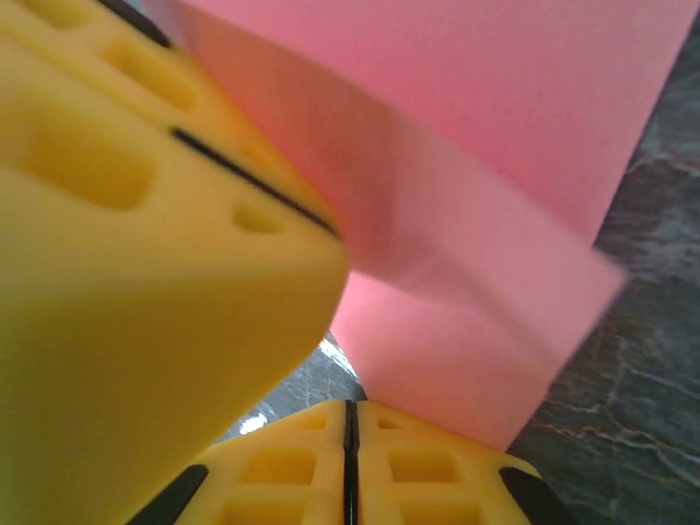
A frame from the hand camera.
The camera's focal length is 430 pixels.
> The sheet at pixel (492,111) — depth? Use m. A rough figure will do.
Roughly 0.06 meters
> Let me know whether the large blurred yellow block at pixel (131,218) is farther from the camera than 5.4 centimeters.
Nope
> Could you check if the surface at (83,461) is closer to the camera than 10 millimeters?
Nope
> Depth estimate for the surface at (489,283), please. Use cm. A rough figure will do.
Roughly 6 centimeters
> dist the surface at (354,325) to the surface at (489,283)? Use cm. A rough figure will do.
Roughly 3 centimeters
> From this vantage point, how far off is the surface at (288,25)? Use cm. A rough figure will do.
Roughly 8 centimeters
